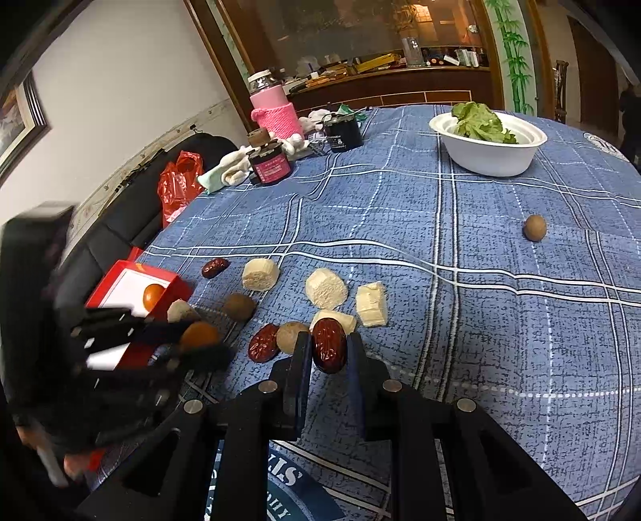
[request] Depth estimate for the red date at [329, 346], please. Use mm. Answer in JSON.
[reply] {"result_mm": 113}
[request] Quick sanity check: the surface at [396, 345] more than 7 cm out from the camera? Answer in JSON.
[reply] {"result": true}
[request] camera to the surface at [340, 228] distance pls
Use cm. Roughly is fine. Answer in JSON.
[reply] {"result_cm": 22}
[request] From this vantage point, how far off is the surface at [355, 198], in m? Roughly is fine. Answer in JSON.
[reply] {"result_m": 0.25}
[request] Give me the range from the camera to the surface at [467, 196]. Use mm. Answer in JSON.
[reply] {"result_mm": 208}
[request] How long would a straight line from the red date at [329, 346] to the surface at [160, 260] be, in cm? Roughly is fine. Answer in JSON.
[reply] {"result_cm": 35}
